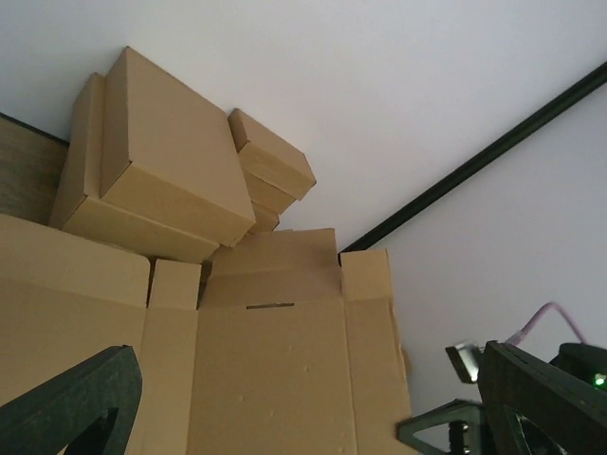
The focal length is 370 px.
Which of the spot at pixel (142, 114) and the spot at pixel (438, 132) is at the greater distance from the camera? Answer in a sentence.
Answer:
I'd go with the spot at pixel (438, 132).
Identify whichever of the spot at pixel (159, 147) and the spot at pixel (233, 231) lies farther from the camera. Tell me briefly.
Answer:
the spot at pixel (233, 231)
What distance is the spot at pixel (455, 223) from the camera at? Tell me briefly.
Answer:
Approximately 96.4 cm.
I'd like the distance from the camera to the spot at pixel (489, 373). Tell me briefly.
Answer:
Looks like 9.1 cm.
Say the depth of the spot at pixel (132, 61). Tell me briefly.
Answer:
Somewhere near 50.9 cm.
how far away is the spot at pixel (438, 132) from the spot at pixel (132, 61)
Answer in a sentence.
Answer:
My estimate is 64.9 cm.
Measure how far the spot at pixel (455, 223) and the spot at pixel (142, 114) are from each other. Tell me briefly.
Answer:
Roughly 79.0 cm in a straight line.
